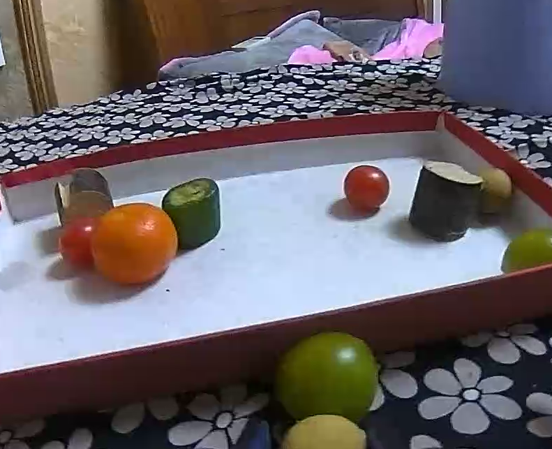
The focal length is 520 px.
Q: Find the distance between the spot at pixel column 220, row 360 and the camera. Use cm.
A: around 17.7 centimetres
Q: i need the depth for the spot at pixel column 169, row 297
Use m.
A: around 0.244 metres
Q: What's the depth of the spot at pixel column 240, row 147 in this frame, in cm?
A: around 34.5 centimetres
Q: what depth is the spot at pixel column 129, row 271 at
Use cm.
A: around 24.5 centimetres
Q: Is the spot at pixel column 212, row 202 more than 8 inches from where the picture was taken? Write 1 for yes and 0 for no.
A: 1
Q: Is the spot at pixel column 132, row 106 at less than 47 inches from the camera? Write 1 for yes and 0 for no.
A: 1
